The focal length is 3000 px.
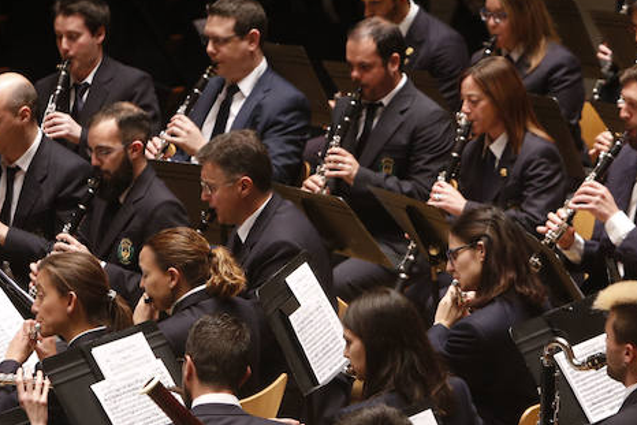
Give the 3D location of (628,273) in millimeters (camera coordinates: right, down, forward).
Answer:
(1199, 238, 11634)

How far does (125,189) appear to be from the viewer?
12375 mm

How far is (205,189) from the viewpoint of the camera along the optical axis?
1167 cm

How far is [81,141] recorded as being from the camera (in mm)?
14002

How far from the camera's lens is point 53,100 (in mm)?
14387

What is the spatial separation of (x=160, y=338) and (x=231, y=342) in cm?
65

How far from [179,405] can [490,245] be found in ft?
8.89

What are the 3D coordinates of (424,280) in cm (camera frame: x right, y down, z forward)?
(43, 28, 1228)

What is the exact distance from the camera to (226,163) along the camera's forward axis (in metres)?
11.4

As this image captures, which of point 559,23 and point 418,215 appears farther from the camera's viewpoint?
point 559,23

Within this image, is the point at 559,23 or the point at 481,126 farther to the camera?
the point at 559,23

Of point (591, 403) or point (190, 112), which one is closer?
point (591, 403)

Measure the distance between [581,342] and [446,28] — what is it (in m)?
7.01

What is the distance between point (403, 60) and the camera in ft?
45.1

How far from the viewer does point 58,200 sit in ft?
41.9

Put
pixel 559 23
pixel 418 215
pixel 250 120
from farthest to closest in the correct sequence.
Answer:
pixel 559 23
pixel 250 120
pixel 418 215

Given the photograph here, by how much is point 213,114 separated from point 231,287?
3895mm

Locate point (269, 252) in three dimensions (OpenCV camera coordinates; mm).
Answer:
(-184, 150, 11381)

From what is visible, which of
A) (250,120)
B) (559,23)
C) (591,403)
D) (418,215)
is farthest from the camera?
(559,23)

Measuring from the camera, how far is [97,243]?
12.4m

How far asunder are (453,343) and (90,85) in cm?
502

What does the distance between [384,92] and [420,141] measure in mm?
340

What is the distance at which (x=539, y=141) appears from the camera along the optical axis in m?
12.4
